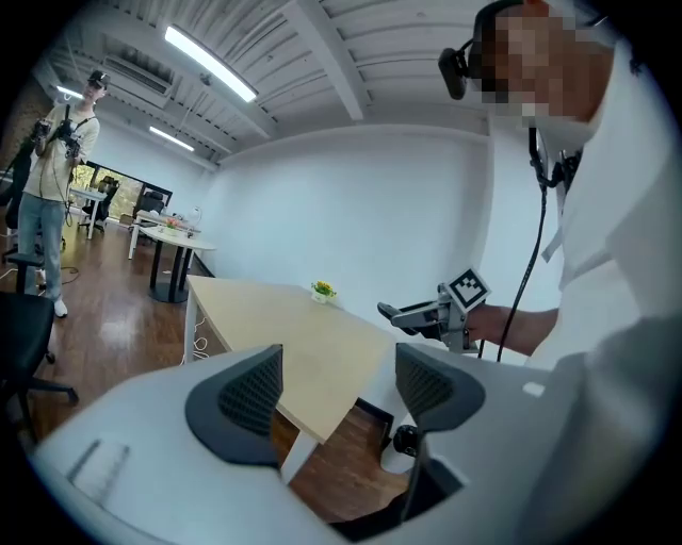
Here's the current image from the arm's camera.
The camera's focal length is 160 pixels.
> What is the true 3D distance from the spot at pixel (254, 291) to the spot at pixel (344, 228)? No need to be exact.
3 ft
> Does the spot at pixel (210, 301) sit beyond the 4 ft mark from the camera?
no
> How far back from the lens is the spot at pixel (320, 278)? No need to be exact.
5 ft
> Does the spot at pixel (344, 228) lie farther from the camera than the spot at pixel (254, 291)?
yes
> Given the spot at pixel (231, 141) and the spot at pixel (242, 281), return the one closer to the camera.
the spot at pixel (242, 281)
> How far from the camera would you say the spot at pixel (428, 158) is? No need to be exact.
4 ft
